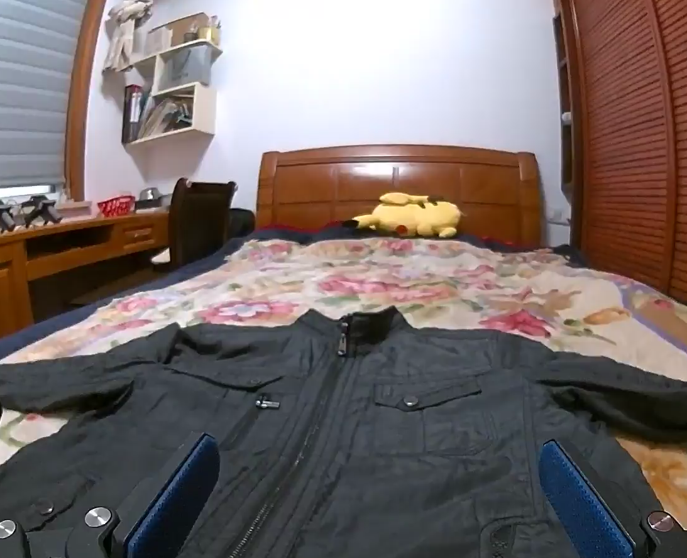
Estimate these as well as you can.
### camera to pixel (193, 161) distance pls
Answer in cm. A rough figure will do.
It's 218 cm away.

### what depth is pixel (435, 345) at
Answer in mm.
It's 492 mm away.

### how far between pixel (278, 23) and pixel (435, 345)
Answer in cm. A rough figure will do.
I get 225 cm.

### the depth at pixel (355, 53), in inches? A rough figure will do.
That's 75 in.

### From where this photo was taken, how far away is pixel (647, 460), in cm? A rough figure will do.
23 cm.

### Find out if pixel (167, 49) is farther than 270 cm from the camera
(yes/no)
no

